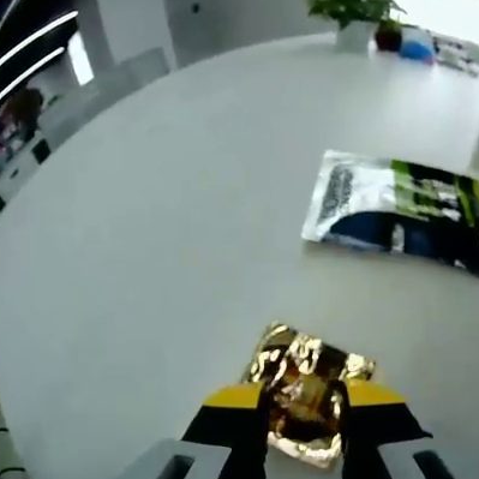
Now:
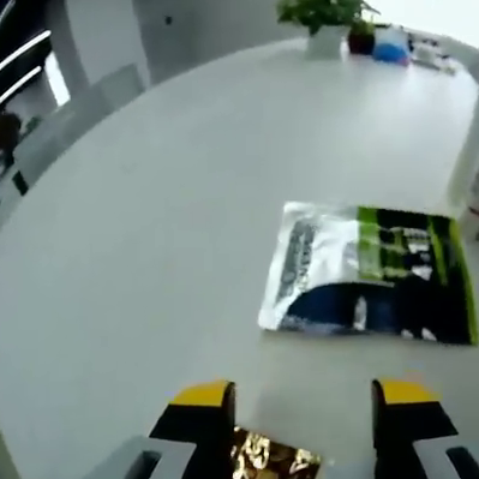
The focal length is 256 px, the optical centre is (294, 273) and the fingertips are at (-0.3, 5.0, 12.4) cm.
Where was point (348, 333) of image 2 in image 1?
[388, 253]
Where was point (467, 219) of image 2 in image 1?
out of view
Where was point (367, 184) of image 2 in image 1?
[398, 147]
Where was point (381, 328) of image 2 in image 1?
[417, 253]
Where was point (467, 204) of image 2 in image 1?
out of view
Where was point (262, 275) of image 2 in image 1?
[304, 201]
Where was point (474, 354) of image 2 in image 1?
out of view
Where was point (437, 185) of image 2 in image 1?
[462, 156]
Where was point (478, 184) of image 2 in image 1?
out of view
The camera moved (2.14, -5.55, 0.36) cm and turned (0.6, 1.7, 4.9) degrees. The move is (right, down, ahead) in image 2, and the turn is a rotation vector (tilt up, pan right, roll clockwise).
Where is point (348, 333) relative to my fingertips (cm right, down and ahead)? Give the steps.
Match in image 1: (388, 253)
Lens distortion: small
Corrected for the turn = (388, 253) rotated by (-0.6, -1.7, -4.9) degrees = (377, 248)
Parallax in y = 248 - 333 = -85 px
Pixels from centre = 248 - 273 = -25 px
Depth = (focal length × move down - pixels from centre × move ahead) / parallax = (256 × (-5.55) - (-25) × 0.36) / (-85) = (-1420.8 - (-9)) / (-85) = -1411.8 / (-85) = 16.6 cm
Right of the camera ≈ 3.7 cm
Down from the camera ≈ 4.0 cm
Offset = (right, down, depth) - fingertips = (3.7, 4.0, 16.6) - (-0.3, 5.0, 12.4) = (4.0, -1.0, 4.2) cm
Would the fingertips close on that exact spot? no
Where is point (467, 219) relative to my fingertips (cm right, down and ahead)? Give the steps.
Match in image 1: out of view, so can't triangulate
Depth ≈ 18.0 cm
Right of the camera ≈ 15.0 cm
Down from the camera ≈ -4.7 cm
Offset = (right, down, depth) - fingertips = (15.0, -4.7, 18.0) - (-0.3, 5.0, 12.4) = (15.3, -9.7, 5.6) cm
Would the fingertips close on that exact spot? no
